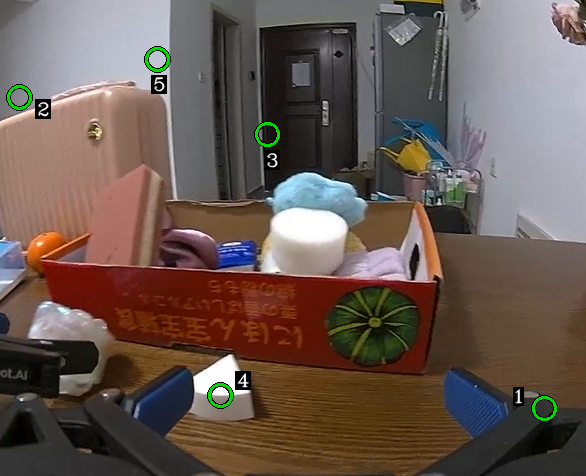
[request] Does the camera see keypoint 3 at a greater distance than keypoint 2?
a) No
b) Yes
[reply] b
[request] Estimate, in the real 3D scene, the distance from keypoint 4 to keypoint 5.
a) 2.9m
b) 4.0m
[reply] a
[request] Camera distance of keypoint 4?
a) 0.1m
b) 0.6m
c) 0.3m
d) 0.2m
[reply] d
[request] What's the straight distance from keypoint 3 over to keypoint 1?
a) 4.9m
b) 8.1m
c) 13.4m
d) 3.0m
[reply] a
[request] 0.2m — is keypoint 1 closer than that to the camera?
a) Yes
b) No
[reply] a
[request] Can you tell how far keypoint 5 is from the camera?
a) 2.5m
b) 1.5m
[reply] a
